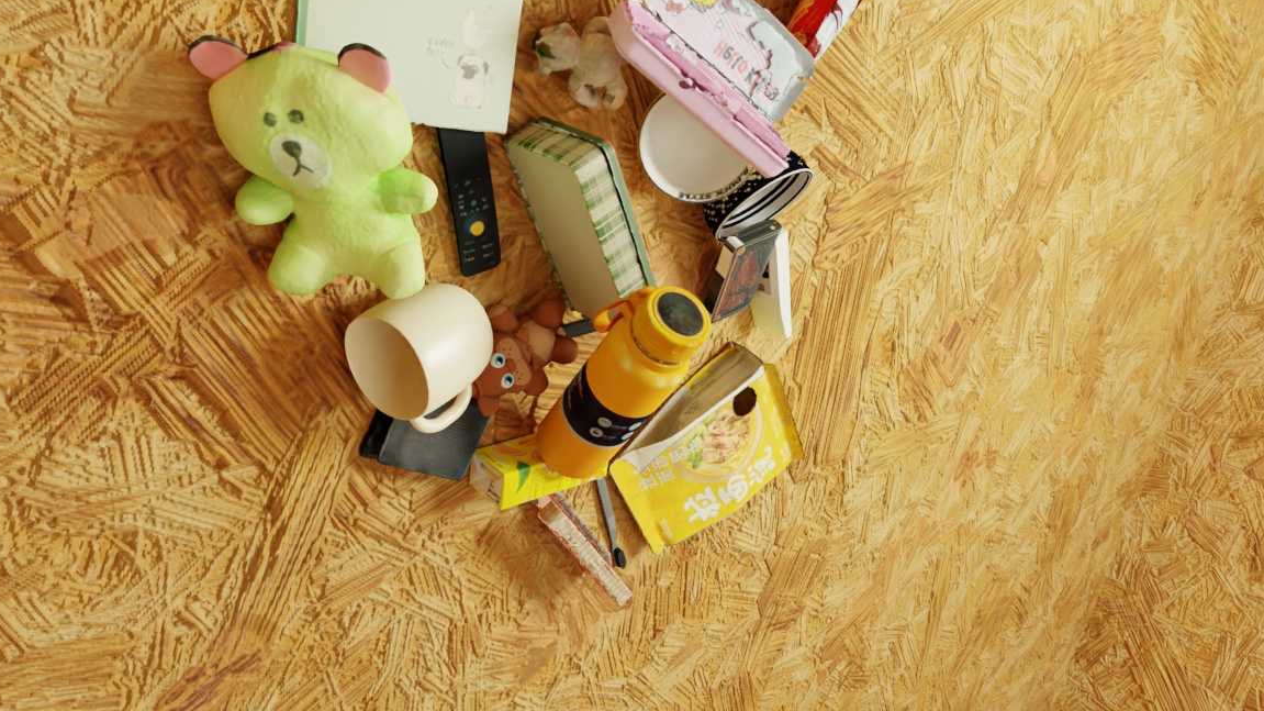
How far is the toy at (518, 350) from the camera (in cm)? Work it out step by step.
Endpoints: (494, 305), (493, 415)
Real span: about 10.0 cm
Apparent span = sqrt((494 - 493)^2 + (415 - 305)^2) = 110 px
Focal length: about 1010 px
Distance from the camera = focal length * real span / apparent span = 1010 * 10.0 / 110 = 91.8 cm
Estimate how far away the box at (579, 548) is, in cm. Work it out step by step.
Endpoints: (541, 497), (630, 599)
Real span: about 14.4 cm
Apparent span = sqrt((630 - 541)^2 + (599 - 497)^2) = 135 px
Distance from the camera = focal length * real span / apparent span = 1010 * 14.4 / 135 = 107.7 cm
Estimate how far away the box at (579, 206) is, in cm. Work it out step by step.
Endpoints: (545, 117), (617, 300)
Real span: about 17.7 cm
Apparent span = sqrt((617 - 545)^2 + (300 - 117)^2) = 197 px
Distance from the camera = focal length * real span / apparent span = 1010 * 17.7 / 197 = 90.7 cm
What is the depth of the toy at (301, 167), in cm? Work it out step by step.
Endpoints: (193, 42), (418, 291)
Real span: about 24.2 cm
Apparent span = sqrt((418 - 193)^2 + (291 - 42)^2) = 336 px
Distance from the camera = focal length * real span / apparent span = 1010 * 24.2 / 336 = 72.7 cm
